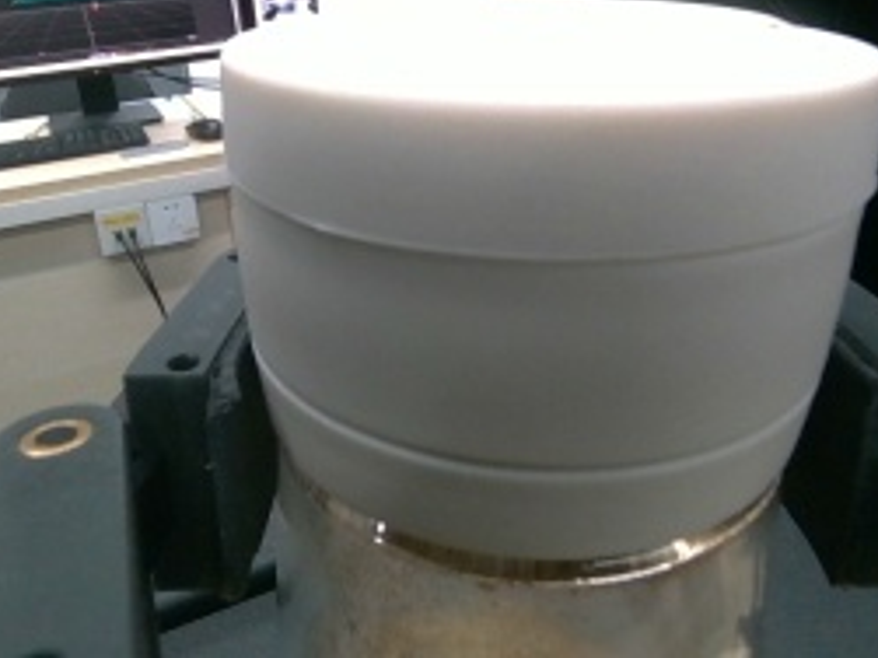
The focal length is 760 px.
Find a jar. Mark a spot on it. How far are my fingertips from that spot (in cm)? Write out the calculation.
Where the fingertips would meet: pixel (501, 289), depth ≈ 11.4 cm
Jar: pixel (554, 292), depth ≈ 5.5 cm
Ahead = object depth − fingertip depth = 5.5 − 11.4 = -5.9 cm
Right of the fingertips ≈ -0.1 cm
Down from the fingertips ≈ -0.4 cm
Total distance = √(ahead² + right² + down²) = √((-5.9)² + (-0.1)² + (-0.4)²) = 5.9 cm
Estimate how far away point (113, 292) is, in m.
1.365
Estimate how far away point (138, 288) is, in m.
1.385
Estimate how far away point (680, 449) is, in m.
0.062
